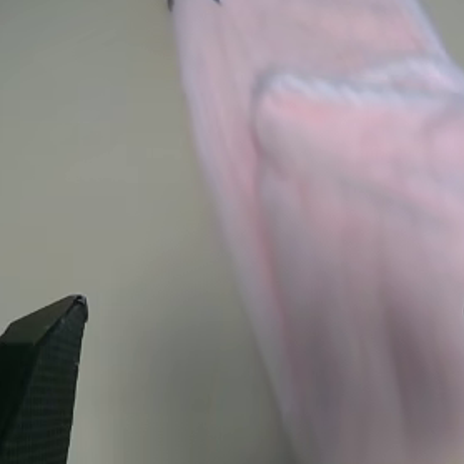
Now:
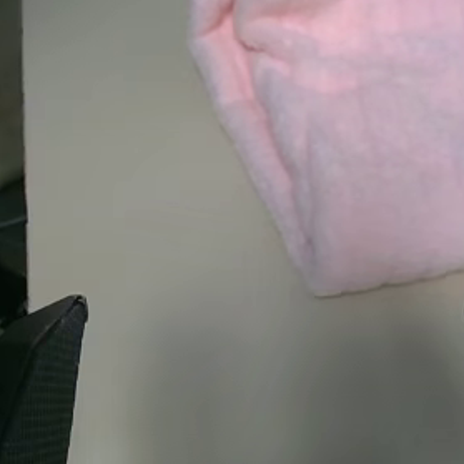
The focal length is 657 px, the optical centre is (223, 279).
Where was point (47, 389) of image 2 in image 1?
on the gripper
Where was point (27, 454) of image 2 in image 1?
on the gripper
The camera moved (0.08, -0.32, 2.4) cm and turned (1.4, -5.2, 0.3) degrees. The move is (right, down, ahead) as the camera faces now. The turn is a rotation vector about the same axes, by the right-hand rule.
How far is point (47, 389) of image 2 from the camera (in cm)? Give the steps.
In image 1: it moves with the camera, so can't triangulate
Depth ~ 10.3 cm
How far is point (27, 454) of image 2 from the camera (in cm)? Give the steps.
In image 1: it moves with the camera, so can't triangulate
Depth ~ 9.2 cm
